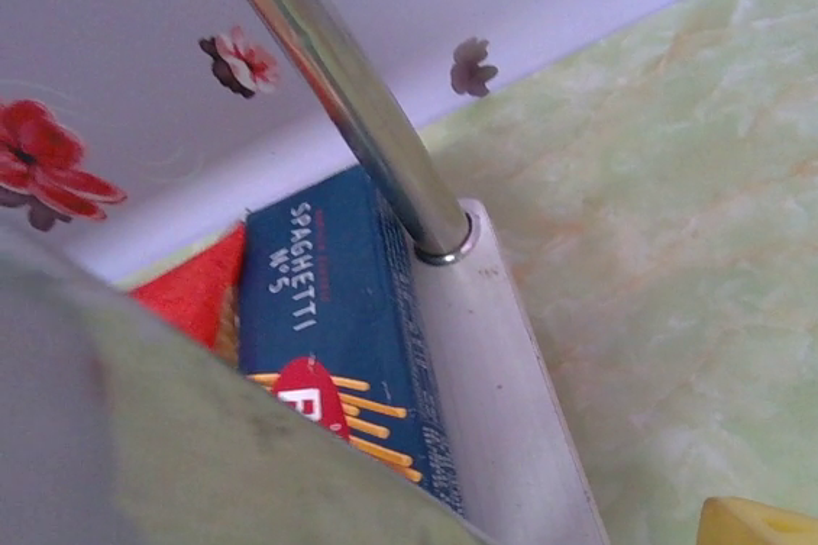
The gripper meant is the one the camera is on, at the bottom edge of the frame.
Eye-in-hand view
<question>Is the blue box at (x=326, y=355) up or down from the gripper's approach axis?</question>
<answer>down</answer>
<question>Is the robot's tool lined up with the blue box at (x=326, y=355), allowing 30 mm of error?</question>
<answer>no</answer>
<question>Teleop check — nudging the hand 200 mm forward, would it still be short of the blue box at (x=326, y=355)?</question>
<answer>no</answer>
